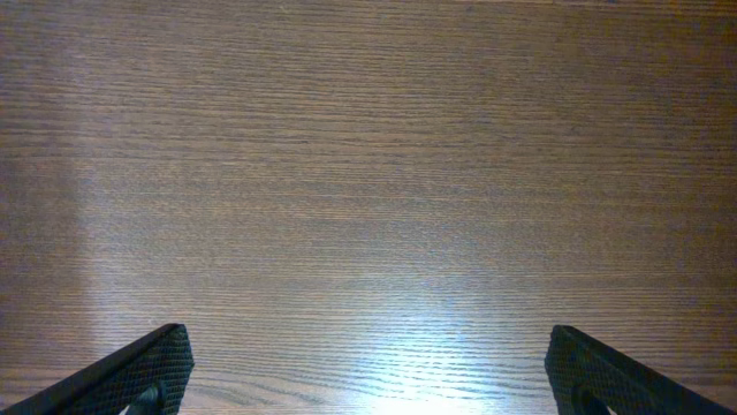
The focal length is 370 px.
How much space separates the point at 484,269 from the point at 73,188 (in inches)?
10.85

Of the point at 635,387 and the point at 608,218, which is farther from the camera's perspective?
the point at 608,218

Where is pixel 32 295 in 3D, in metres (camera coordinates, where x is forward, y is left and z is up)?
(0.244, 0.219, -0.059)

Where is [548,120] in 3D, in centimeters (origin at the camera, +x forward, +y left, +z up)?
(24.8, -12.2, 5.7)

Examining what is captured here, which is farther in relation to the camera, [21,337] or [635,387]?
[21,337]

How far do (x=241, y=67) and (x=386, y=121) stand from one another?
97mm

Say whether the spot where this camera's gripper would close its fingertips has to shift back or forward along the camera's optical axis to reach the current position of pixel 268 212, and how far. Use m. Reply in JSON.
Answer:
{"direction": "forward", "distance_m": 0.151}

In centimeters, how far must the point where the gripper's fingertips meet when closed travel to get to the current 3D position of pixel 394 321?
17.3

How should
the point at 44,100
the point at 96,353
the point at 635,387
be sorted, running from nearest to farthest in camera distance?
1. the point at 635,387
2. the point at 44,100
3. the point at 96,353

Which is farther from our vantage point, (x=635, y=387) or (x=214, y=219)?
(x=214, y=219)

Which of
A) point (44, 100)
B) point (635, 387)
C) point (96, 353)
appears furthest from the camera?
point (96, 353)

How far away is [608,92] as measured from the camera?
248 millimetres

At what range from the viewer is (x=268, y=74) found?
23.4 centimetres

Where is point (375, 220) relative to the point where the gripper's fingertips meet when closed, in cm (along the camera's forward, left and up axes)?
(15.5, -0.7, 2.5)

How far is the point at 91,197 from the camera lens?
9.35 inches

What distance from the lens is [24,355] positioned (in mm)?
249

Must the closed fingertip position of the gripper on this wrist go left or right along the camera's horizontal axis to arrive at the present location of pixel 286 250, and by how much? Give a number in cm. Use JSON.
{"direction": "left", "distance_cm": 5.2}

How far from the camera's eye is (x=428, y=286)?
258 mm

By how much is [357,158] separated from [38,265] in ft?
0.72

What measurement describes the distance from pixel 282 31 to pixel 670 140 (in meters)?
0.27

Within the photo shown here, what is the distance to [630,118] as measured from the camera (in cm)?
25.1

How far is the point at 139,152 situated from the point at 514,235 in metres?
0.25

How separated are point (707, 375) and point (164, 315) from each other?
0.40 metres

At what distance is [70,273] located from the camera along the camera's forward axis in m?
0.24

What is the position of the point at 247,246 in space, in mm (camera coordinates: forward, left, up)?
(248, 78, -27)

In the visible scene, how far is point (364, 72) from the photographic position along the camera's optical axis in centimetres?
23.7

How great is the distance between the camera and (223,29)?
22.8 centimetres
